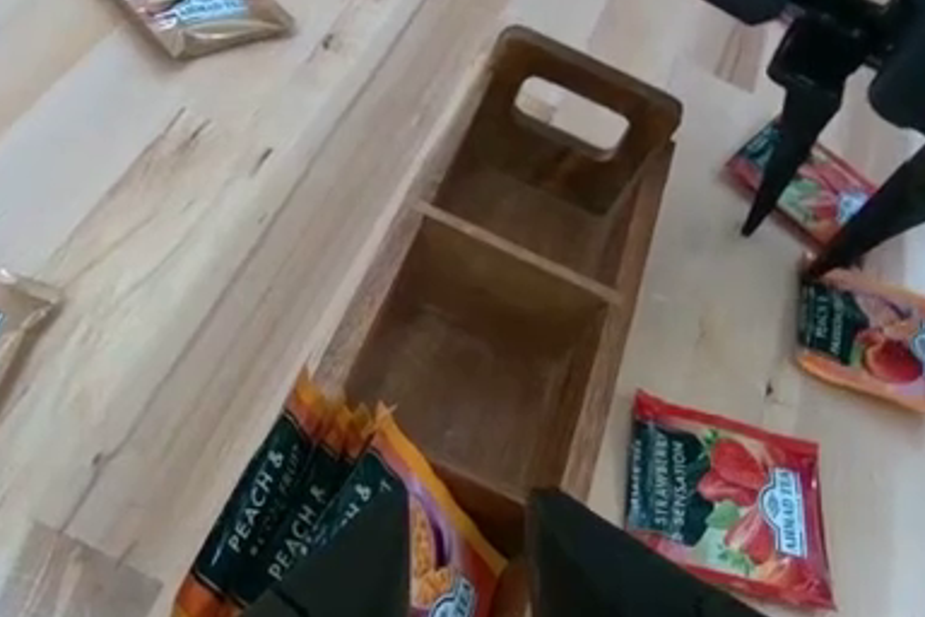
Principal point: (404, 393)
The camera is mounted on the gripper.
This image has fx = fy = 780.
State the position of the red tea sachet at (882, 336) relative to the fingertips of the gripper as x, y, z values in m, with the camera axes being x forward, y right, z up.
(0.219, 0.194, 0.043)
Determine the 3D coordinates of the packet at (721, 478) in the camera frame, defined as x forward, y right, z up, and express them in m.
(0.273, 0.112, -0.030)
